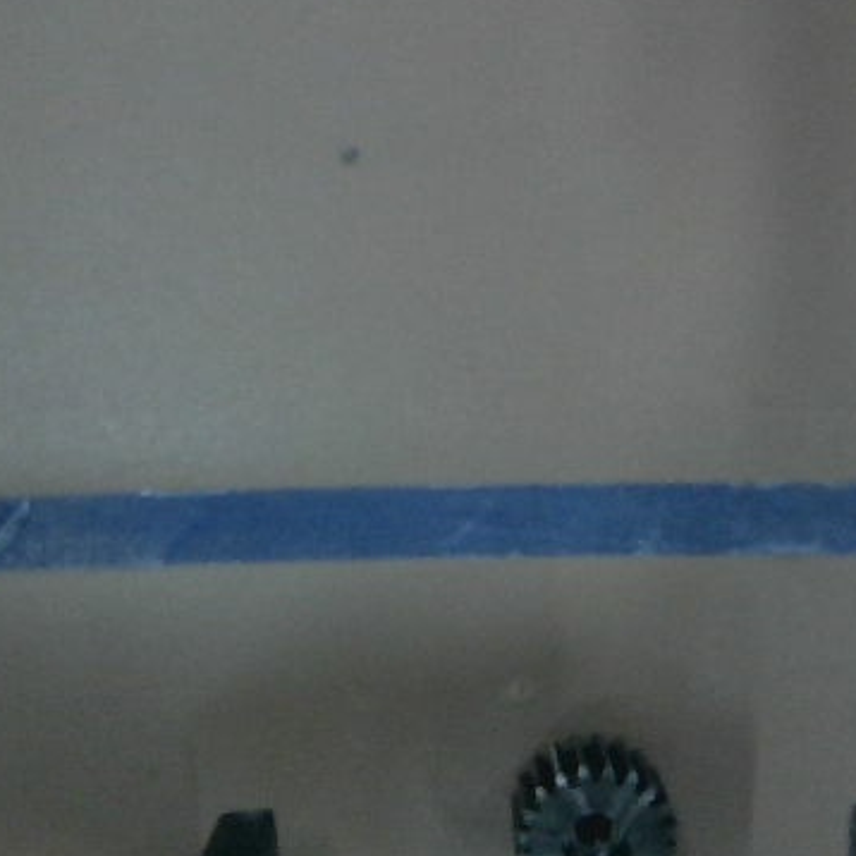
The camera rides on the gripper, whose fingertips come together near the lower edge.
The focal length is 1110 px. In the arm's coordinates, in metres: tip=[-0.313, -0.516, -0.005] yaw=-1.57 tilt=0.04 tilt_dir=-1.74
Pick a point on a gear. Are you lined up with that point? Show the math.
Gear: pixel (596, 826)
Where the gripper would land: (558, 846)
Error right in the image ≈ 0.005 m
Error up in the image ≈ 0.005 m
Image right, in the arm's axes = (cos(yaw), sin(yaw)) = (cos(-1.57), sin(-1.57)) = (0.001, -1.000)
Image up, in the arm's axes = (-sin(yaw), cos(yaw)) = (1.000, 0.001)
Move = error right × image right + error up × image up = 0.005 × (0.001, -1.000) + 0.005 × (1.000, 0.001) = (0.005, -0.005) m
Target = tip + move = (-0.313, -0.516) + (0.005, -0.005) = (-0.308, -0.521) m
Distance to move = √(0.005² + (-0.005)²) = 0.007 m
Lined up (within 0.02 m)? 0.007 < 0.02, so yes
